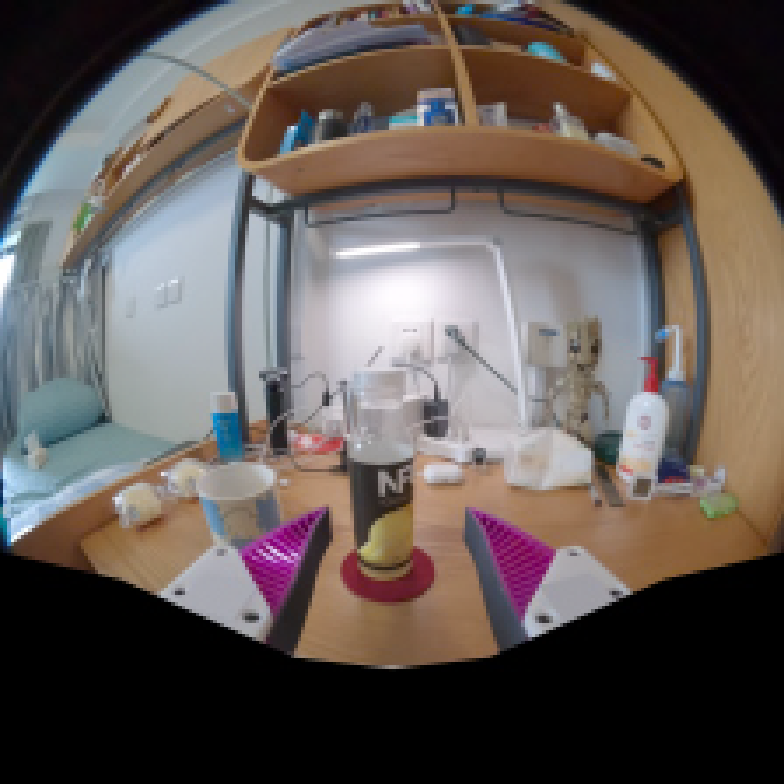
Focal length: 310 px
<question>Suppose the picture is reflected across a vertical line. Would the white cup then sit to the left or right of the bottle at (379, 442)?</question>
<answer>right</answer>
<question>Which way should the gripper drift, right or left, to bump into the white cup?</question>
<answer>left</answer>
